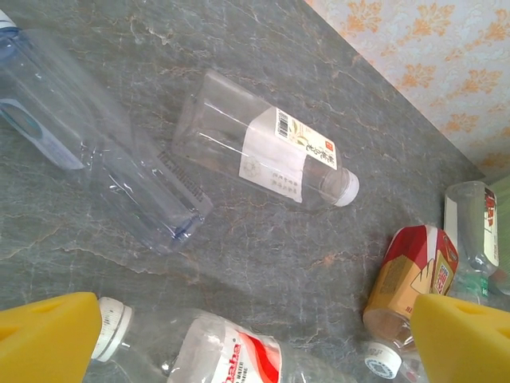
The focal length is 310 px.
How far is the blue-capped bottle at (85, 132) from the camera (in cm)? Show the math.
Real size ≈ 5.5 cm
Edge pixels: (54, 164), (116, 102)
Size in the image = sqrt((116 - 54)^2 + (164 - 102)^2) = 88 px
Distance from the camera = focal length * real size / size in the image = 310 * 5.5 / 88 = 19.4 cm
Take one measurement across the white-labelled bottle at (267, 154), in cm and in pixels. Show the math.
Real size ≈ 7.4 cm
Edge pixels: (252, 185), (287, 114)
Size in the image = sqrt((287 - 252)^2 + (185 - 114)^2) = 79 px
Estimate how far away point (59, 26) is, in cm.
23.8
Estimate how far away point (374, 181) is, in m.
0.427
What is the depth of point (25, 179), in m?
0.202
